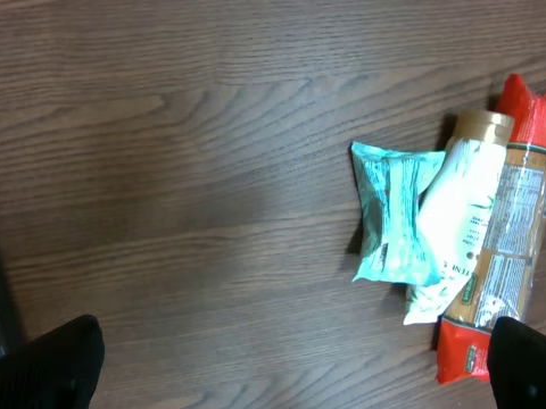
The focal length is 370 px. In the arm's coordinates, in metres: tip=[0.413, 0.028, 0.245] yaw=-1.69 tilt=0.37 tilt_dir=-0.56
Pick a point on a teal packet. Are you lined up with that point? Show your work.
Teal packet: at (394, 174)
Where the gripper would land: (244, 208)
Offset right in the picture ≈ 0.128 m
Offset up in the picture ≈ 0.033 m
Picture right, in the arm's axes = (cos(yaw), sin(yaw)) = (cos(-1.69), sin(-1.69)) = (-0.119, -0.993)
Picture up, in the arm's axes = (-sin(yaw), cos(yaw)) = (0.993, -0.119)
Move = offset right · picture right + offset up · picture up = 0.128 · (-0.119, -0.993) + 0.033 · (0.993, -0.119) = (0.018, -0.131) m
Goal = tip + move = (0.413, 0.028) + (0.018, -0.131) = (0.431, -0.103) m
Length of the move = √(0.018² + (-0.131)²) = 0.132 m
Lined up (within 0.02 m)? 0.132 ≥ 0.02, so no
